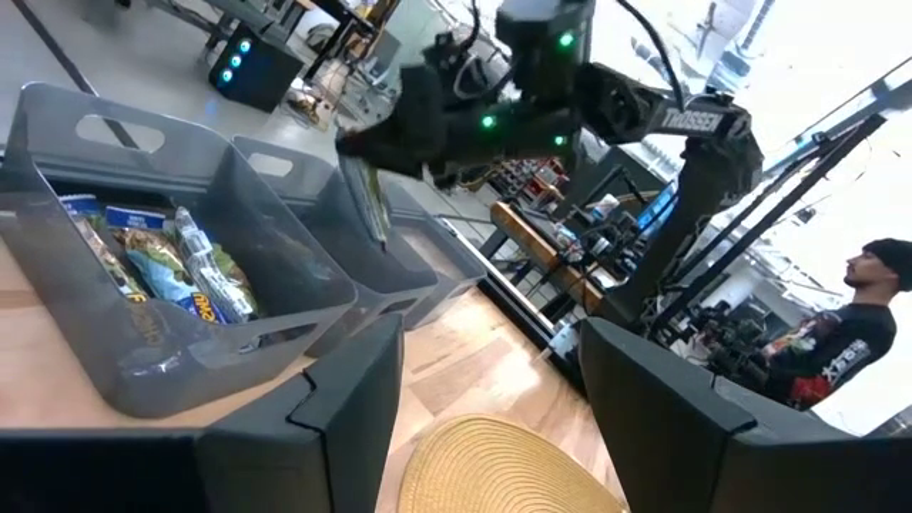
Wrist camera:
(1) How far apart are the jaw tips and the grey bin seen at (166, 361)?
A: 0.401 metres B: 0.097 metres C: 0.048 metres D: 0.197 metres
Solution: D
